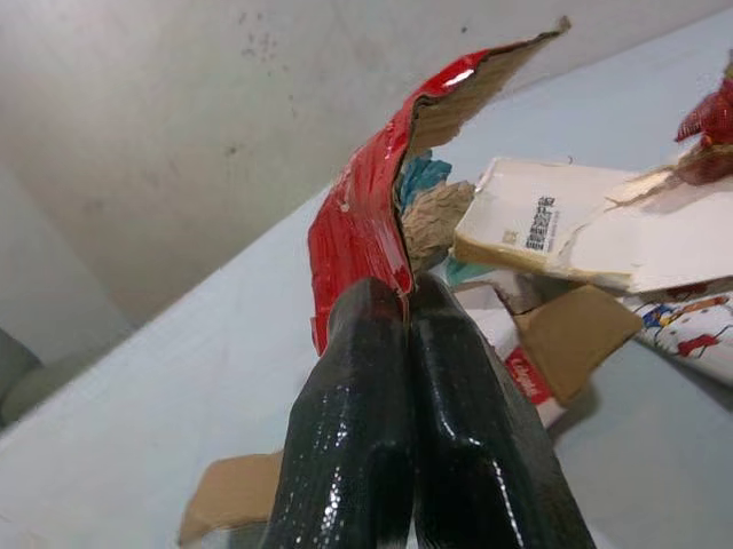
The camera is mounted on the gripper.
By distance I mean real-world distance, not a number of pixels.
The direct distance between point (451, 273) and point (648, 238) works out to 104 mm.
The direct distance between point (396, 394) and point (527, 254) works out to 157 mm.
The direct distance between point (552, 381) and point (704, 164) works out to 148 mm.
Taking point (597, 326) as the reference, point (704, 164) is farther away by 58 mm.
